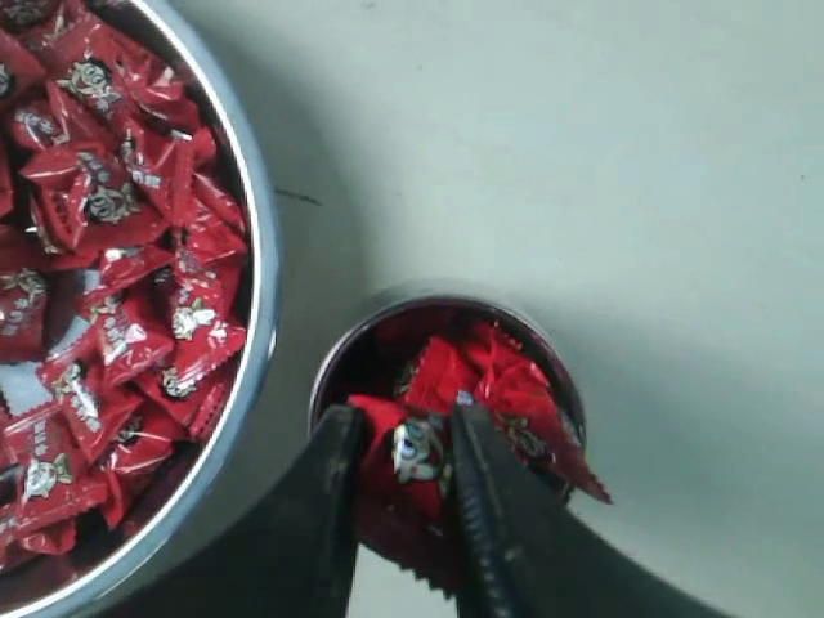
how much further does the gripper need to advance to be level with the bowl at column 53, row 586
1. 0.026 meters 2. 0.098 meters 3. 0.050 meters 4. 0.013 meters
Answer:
3
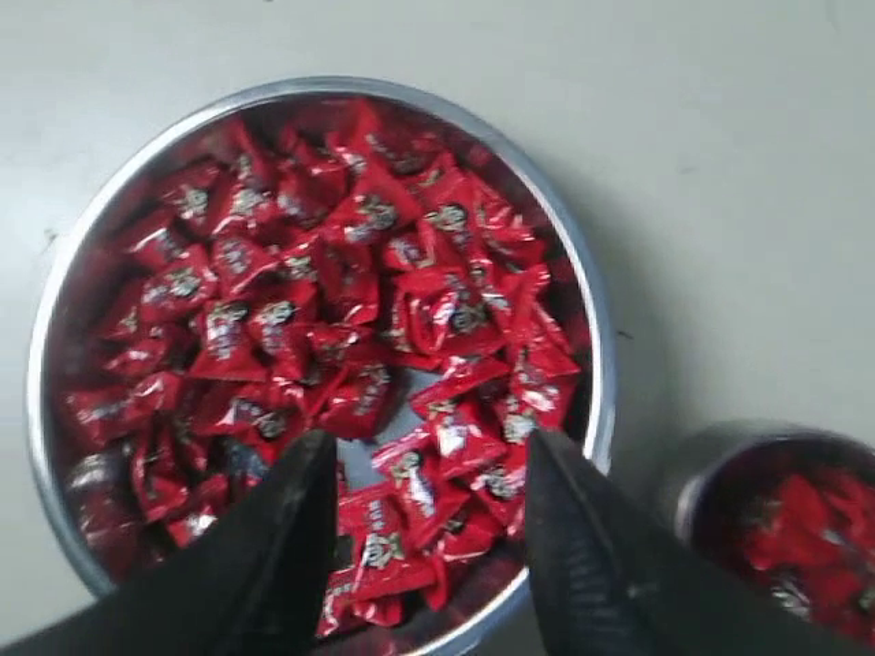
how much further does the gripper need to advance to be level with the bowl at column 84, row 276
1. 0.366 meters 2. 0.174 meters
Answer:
2
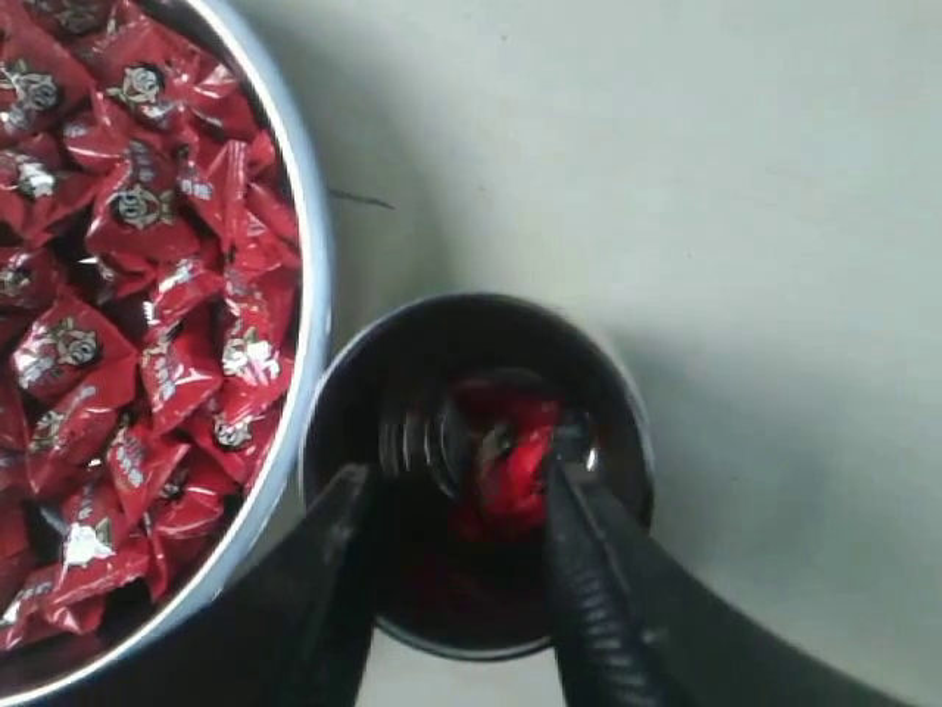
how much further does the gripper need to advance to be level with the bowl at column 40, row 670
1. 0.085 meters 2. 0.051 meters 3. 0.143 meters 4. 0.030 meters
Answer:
2
